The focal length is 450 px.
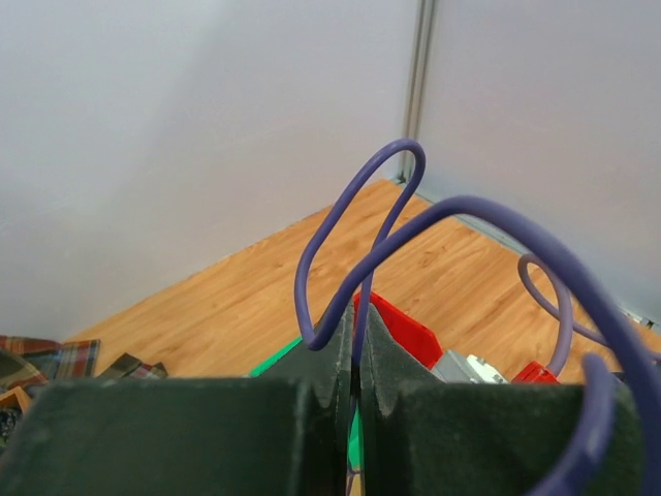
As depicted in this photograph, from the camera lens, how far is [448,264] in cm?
90.4

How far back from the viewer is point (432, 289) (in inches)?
33.42

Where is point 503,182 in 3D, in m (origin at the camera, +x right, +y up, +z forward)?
(0.386, 0.146, 0.970)

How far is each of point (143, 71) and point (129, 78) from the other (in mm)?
20

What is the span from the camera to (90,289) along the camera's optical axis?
747mm

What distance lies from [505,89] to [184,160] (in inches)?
24.70

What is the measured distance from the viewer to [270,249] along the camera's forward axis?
93.1 centimetres

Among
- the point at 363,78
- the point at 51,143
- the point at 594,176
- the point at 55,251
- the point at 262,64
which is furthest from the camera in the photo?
the point at 363,78

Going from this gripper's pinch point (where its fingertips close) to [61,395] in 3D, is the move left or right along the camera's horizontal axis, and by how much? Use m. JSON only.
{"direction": "left", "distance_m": 0.029}

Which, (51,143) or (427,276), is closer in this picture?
(51,143)

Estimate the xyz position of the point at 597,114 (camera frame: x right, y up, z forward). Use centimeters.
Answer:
(47.4, 23.8, 76.0)

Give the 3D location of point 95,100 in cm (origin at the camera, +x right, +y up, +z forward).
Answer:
(-31.0, 19.5, 60.9)

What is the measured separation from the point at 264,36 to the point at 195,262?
0.422 meters

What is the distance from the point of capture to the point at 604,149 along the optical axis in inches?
30.57

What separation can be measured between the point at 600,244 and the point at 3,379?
104.8cm

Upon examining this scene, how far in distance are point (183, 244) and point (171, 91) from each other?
27.5 cm

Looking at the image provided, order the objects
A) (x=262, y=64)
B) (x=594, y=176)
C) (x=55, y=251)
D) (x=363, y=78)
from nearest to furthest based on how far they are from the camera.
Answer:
(x=55, y=251), (x=262, y=64), (x=594, y=176), (x=363, y=78)

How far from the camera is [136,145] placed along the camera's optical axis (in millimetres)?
676

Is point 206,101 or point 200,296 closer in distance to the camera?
point 206,101

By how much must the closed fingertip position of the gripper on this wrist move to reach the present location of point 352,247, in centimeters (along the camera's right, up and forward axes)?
(4.0, 2.1, 79.1)

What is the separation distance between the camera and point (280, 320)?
790mm

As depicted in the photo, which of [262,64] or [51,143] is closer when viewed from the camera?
[51,143]

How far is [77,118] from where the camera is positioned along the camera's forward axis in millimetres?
606

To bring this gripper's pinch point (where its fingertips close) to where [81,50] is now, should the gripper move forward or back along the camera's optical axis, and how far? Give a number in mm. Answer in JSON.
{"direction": "forward", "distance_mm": 419}

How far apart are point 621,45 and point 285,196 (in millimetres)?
656

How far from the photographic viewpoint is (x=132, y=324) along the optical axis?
78.2 cm

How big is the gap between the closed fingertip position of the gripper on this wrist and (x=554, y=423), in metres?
0.117
